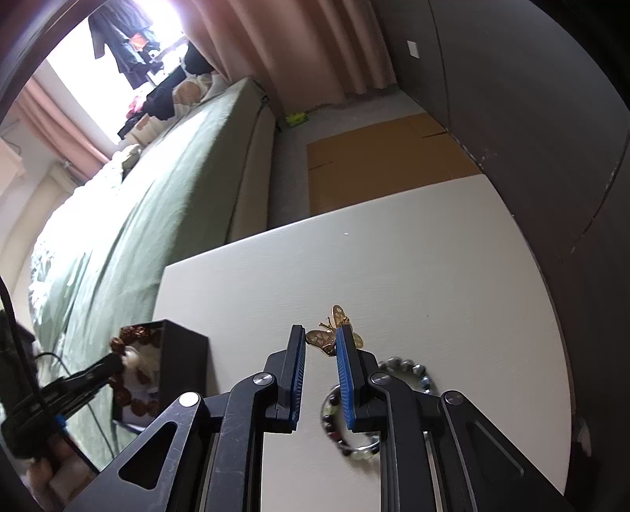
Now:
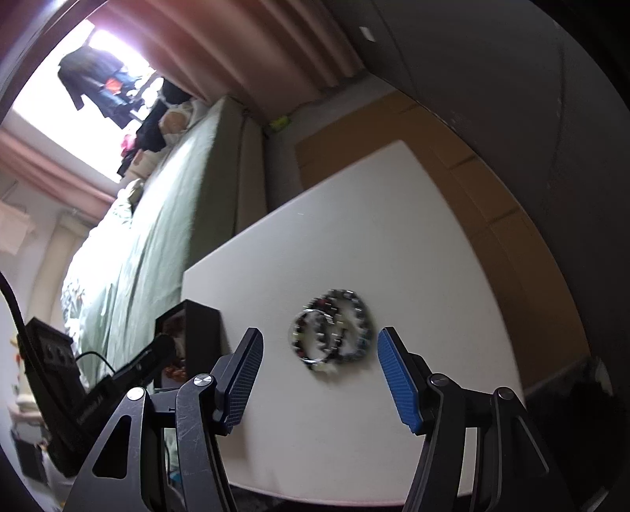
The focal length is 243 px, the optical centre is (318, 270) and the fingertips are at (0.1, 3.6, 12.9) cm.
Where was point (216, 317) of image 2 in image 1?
[204, 344]
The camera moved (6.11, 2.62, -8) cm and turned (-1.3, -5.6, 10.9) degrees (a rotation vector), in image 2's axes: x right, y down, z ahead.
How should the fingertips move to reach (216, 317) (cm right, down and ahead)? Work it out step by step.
Same point in image 1: (204, 344)
Lens distortion: too large to triangulate
Depth ≈ 31.2 cm
Right of the camera ≈ -14.0 cm
Down from the camera ≈ 6.5 cm
Offset = (right, down, depth) - fingertips = (-14.0, 6.5, 31.2) - (0.1, 3.6, 12.9) = (-14.1, 2.9, 18.3) cm
Between the fingers? no
